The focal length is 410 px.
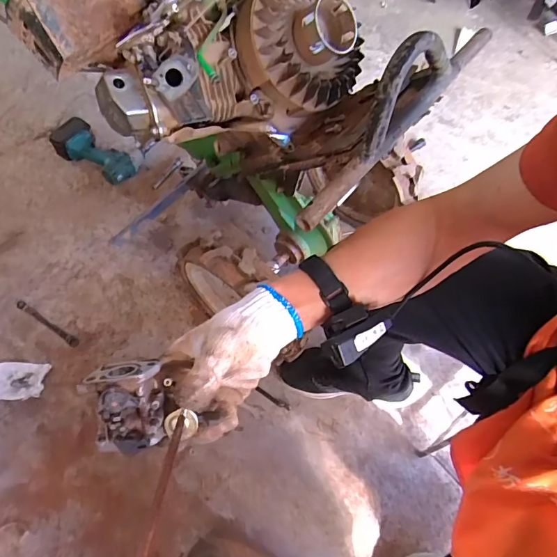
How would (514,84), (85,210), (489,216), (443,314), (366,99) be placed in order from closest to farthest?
(489,216), (443,314), (366,99), (85,210), (514,84)

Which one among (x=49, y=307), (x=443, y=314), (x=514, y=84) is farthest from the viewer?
(x=514, y=84)

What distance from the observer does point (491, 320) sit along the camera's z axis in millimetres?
509

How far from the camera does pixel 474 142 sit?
1277 millimetres

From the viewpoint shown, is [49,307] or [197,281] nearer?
[197,281]

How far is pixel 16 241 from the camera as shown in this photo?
1.13 meters

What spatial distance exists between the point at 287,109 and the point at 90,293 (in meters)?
0.73

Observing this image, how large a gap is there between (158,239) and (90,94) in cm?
68.8

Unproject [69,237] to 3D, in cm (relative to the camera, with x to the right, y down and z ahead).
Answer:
(-57.1, -11.3, 113.3)

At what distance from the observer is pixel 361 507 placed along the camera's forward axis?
0.79 meters

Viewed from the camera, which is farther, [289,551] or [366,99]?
[289,551]

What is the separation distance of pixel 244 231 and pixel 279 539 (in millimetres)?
730

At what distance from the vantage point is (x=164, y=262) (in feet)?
3.61

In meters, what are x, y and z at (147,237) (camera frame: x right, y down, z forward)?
(-0.360, -0.114, 1.144)

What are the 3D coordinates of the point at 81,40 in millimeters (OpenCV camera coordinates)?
(-229, -277, 482)

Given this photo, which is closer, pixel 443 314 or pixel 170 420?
pixel 170 420

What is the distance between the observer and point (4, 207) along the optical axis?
3.976 ft

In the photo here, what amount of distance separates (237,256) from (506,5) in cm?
163.5

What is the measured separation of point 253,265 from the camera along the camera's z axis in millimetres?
716

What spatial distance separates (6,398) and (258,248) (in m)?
0.69

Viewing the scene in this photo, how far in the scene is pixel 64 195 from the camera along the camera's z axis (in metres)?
1.23

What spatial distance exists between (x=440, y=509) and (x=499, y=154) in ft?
3.30

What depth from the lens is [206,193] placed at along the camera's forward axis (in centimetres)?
105.5
